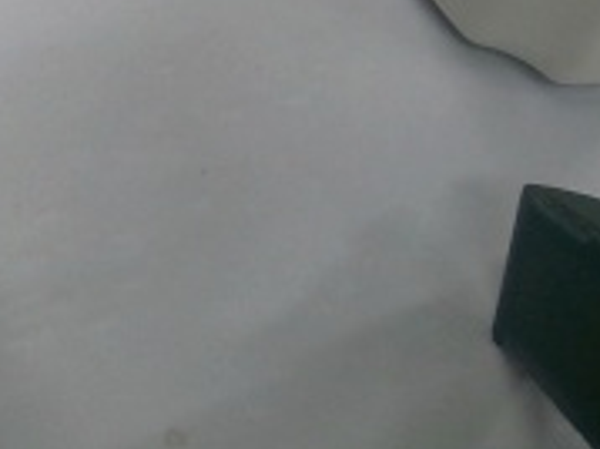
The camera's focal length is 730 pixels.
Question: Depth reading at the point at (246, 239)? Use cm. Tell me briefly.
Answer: Estimated at 10.9 cm.

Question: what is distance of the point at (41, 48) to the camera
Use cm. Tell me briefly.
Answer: The camera is 11.6 cm from the point at (41, 48).

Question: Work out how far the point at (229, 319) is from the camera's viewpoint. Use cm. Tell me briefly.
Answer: The depth is 10.4 cm.

